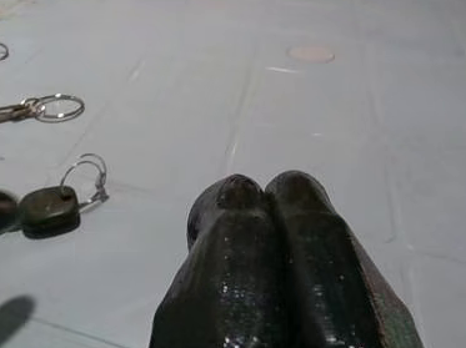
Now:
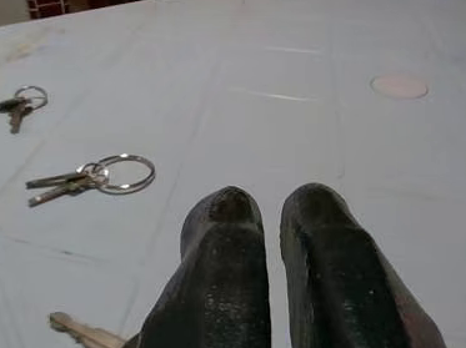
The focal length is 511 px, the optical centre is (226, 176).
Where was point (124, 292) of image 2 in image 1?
[39, 185]
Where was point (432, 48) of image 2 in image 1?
[357, 26]
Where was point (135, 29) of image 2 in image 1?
[99, 2]
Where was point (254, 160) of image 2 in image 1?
[169, 103]
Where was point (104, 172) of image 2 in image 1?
[42, 107]
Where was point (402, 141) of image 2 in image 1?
[299, 94]
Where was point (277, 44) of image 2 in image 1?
[221, 18]
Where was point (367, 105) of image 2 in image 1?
[281, 67]
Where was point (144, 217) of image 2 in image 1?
[68, 138]
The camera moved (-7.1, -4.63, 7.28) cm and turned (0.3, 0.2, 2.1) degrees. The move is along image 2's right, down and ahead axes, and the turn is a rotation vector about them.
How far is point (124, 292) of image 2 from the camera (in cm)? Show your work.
Match in image 1: (39, 185)
Lens distortion: small
With the camera's turn undone = (39, 185) rotated by (-0.3, -0.2, -2.1) degrees = (37, 195)
Shift in y = 195 - 292 = -97 px
Pixels from centre = 195 - 176 = 19 px
Depth = (focal length × move down - pixels from centre × move ahead) / shift = (511 × (-4.63) - 19 × 7.28) / (-97) = (-2365.93 - 138.32) / (-97) = -2504.25 / (-97) = 25.8 cm
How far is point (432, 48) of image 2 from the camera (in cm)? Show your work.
Match in image 1: (357, 26)
Lens distortion: small
With the camera's turn undone = (357, 26) rotated by (-0.3, -0.2, -2.1) degrees = (349, 24)
Shift in x = 349 - 432 = -83 px
Pixels from centre = 349 - 226 = 123 px
Depth = (focal length × move right - pixels from centre × move ahead) / shift = (511 × (-7.1) - 123 × 7.28) / (-83) = (-3628.1 - 895.44) / (-83) = -4523.54 / (-83) = 54.5 cm
